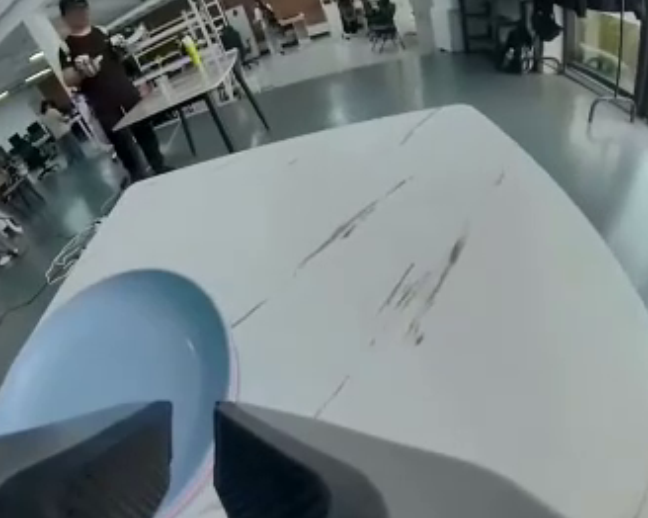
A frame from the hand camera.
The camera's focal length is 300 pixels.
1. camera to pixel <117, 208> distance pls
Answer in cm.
49.4 centimetres from the camera.
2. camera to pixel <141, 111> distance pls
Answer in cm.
130.5 centimetres from the camera.
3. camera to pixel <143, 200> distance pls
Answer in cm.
49.3 centimetres from the camera.
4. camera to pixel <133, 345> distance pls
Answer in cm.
25.2 centimetres from the camera.
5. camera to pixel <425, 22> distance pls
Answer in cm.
361.8 centimetres from the camera.
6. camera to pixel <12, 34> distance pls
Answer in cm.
204.2 centimetres from the camera.
